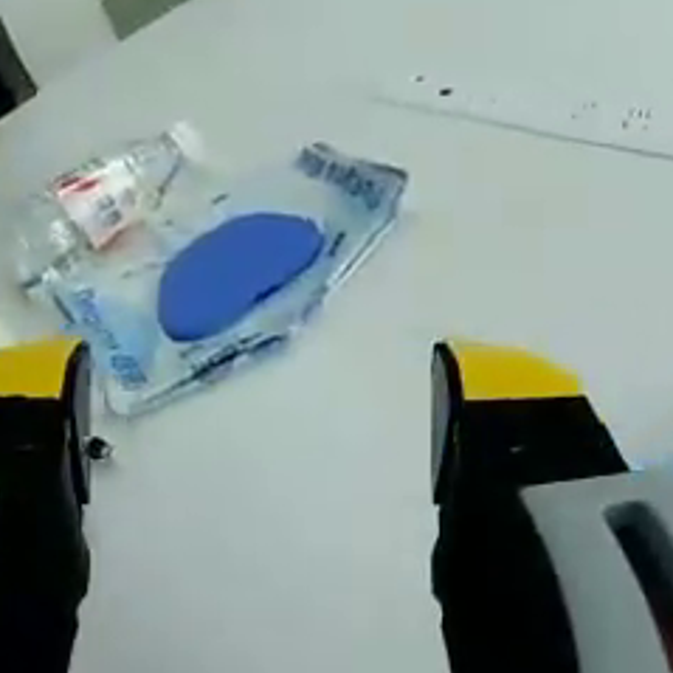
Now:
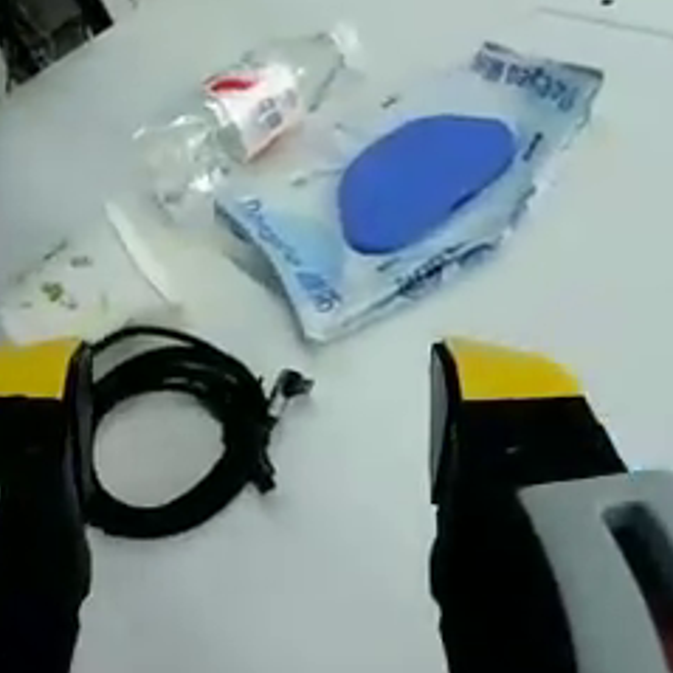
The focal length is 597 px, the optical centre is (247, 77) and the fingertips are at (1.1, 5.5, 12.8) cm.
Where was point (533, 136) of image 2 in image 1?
[337, 234]
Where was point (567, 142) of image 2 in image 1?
[369, 239]
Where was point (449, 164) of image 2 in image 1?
[256, 260]
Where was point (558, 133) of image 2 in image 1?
[361, 231]
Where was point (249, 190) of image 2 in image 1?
[87, 279]
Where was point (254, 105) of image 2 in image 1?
[94, 203]
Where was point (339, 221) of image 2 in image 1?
[157, 309]
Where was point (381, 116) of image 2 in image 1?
[209, 213]
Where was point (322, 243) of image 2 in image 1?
[140, 329]
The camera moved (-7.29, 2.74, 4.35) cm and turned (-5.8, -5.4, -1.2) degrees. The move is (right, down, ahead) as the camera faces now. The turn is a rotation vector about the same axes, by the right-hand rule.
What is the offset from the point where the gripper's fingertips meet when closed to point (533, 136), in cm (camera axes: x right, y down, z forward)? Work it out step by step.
Same point in image 1: (337, 234)
Lens distortion: too large to triangulate
Depth ≈ 30.1 cm
Right of the camera ≈ 15.8 cm
Down from the camera ≈ 3.3 cm
From the fingertips = (right, down, depth) − fingertips = (15.8, 3.3, 30.1) − (1.1, 5.5, 12.8) = (14.7, -2.2, 17.3) cm
If I closed now, would that point be between the fingertips? no
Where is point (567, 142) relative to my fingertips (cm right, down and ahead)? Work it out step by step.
Same point in image 1: (369, 239)
Lens distortion: too large to triangulate
Depth ≈ 28.6 cm
Right of the camera ≈ 17.2 cm
Down from the camera ≈ 3.5 cm
From the fingertips = (right, down, depth) − fingertips = (17.2, 3.5, 28.6) − (1.1, 5.5, 12.8) = (16.1, -2.0, 15.8) cm
If I closed now, would that point be between the fingertips? no
